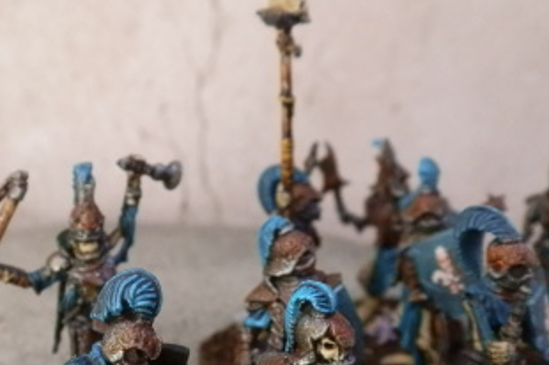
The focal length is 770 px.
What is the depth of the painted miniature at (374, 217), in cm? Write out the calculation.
Edge pixels: (388, 141), (366, 295)
Real size ≈ 2.9 cm
Size in the image = √((388 - 366)² + (295 - 141)²) = 156 px
Depth = focal length · real size / size in the image = 770 · 2.9 / 156 = 14.3 cm
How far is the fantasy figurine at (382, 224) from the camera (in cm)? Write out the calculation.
Edge pixels: (388, 140), (366, 295)
Real size ≈ 2.9 cm
Size in the image = √((388 - 366)² + (295 - 140)²) = 157 px
Depth = focal length · real size / size in the image = 770 · 2.9 / 157 = 14.2 cm
